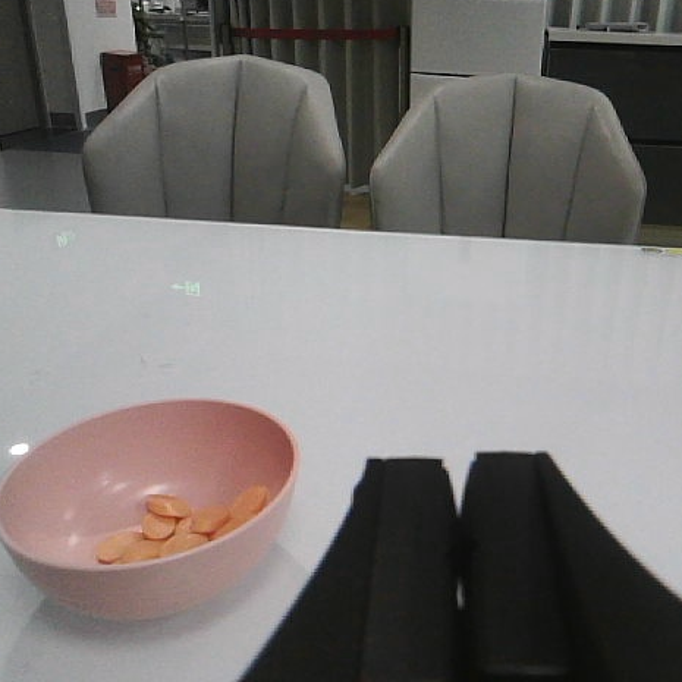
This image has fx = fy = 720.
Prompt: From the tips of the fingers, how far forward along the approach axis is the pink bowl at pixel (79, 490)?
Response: Around 8.0 in.

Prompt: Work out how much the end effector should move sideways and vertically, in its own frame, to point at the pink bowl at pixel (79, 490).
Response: 7.1 in left, then 5.3 in down.

